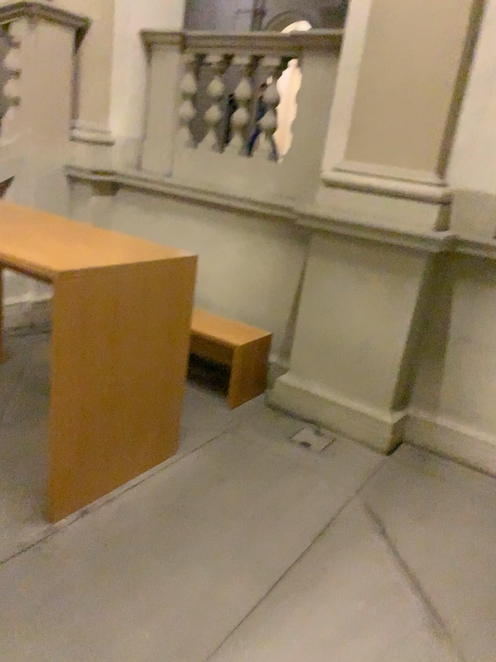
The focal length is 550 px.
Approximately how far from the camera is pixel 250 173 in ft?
13.1

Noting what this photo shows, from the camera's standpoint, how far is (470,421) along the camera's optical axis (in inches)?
127

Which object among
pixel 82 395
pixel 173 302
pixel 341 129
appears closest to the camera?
pixel 82 395

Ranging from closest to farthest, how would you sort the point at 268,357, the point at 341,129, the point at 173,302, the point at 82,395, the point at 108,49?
the point at 82,395 < the point at 173,302 < the point at 341,129 < the point at 268,357 < the point at 108,49

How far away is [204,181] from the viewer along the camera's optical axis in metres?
4.17

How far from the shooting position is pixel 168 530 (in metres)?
2.37

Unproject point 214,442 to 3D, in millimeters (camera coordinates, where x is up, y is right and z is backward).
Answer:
(-674, -186, -3131)

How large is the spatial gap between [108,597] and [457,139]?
2720mm

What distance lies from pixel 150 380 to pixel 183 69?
2720 millimetres

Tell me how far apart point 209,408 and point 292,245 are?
1.20 meters

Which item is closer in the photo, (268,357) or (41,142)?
(268,357)

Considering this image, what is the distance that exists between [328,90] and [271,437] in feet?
7.25

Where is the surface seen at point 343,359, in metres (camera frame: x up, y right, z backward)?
(-0.22, 0.59, -3.36)

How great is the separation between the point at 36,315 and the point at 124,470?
2304mm

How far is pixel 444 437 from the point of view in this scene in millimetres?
3258

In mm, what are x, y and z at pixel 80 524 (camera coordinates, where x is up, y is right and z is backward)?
(-858, -713, -2346)

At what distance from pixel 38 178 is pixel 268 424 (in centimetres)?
254

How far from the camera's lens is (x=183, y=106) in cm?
424

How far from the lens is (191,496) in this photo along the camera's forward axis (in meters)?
2.62

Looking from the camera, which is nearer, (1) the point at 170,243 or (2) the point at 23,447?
(2) the point at 23,447

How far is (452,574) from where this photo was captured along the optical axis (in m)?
2.35

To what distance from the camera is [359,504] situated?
9.06 feet

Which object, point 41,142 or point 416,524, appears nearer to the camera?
point 416,524
